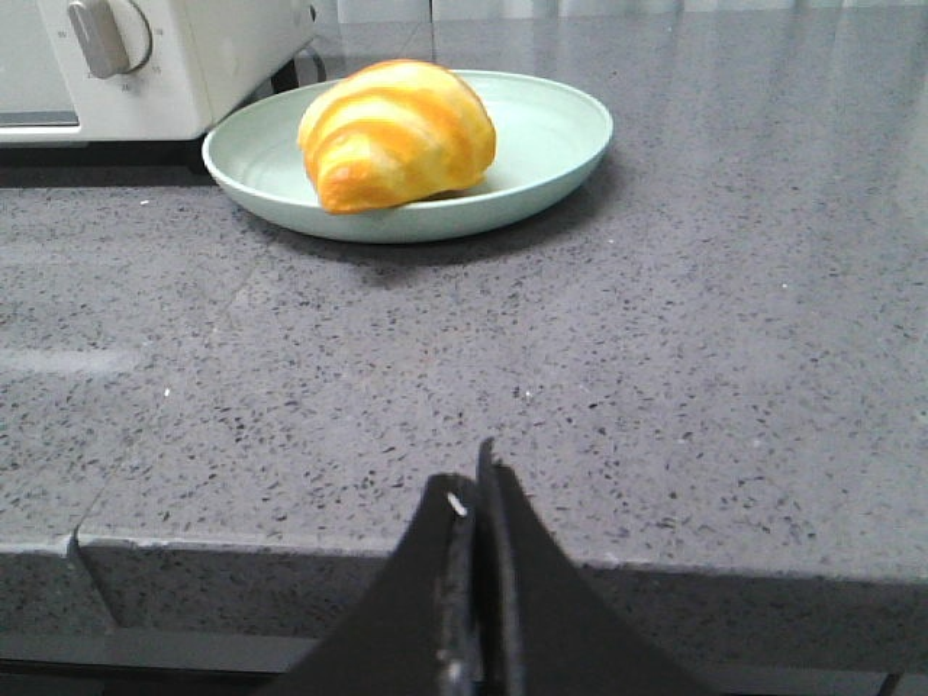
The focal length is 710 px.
**Compute the x-y correction (tool frame, no approach) needed to point the gripper at the green plate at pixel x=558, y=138.**
right 0.047 meters, up 0.034 meters

**Distance of the bread from the gripper fingertips?**
0.182 meters

**The oven: how far above or below the gripper axis, as the wrist camera sees it?**
up 0.071 meters

**Can you see if the oven is left of the fingertips?**
yes

